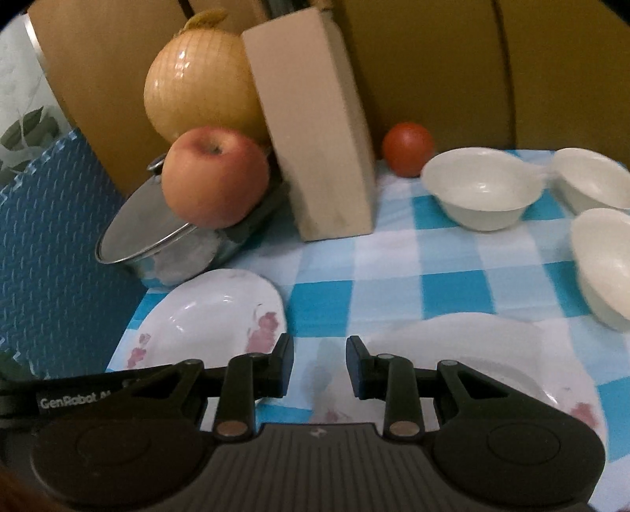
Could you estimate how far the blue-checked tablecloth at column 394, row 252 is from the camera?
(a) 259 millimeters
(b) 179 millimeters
a

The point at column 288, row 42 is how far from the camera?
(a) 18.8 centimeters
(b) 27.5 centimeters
a

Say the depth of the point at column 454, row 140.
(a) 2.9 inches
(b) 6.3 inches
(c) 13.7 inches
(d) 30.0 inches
c

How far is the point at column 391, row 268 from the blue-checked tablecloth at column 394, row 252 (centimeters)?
1.8 centimeters

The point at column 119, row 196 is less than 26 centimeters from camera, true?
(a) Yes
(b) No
b

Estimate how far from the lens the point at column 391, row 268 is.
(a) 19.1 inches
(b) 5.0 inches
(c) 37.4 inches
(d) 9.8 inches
d

